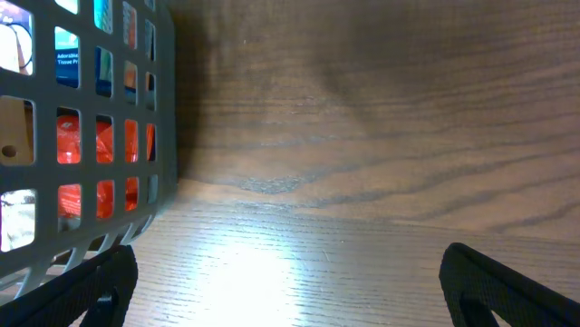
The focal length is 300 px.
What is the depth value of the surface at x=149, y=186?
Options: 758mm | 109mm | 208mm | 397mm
208mm
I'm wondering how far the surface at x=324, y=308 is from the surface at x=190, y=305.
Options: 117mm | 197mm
117mm
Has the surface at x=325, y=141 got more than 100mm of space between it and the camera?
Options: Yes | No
Yes
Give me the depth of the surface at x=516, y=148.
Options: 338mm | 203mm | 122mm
203mm
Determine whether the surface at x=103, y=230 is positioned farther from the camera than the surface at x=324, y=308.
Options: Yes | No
No
